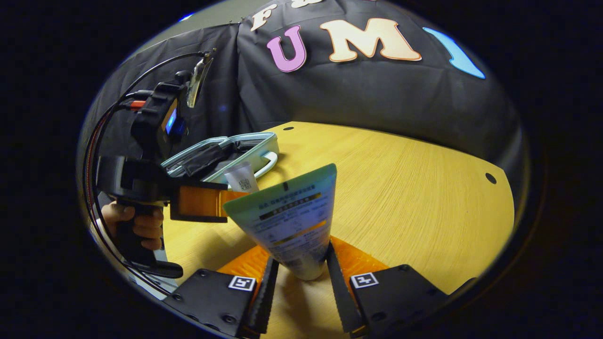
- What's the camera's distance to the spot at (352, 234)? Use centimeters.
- 20.0 cm
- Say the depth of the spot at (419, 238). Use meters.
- 0.153 m
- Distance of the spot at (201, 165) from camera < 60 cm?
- yes
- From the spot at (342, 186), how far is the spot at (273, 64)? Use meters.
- 0.862 m
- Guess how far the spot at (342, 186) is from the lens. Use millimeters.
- 300 mm
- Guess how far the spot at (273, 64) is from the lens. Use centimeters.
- 64.7 cm
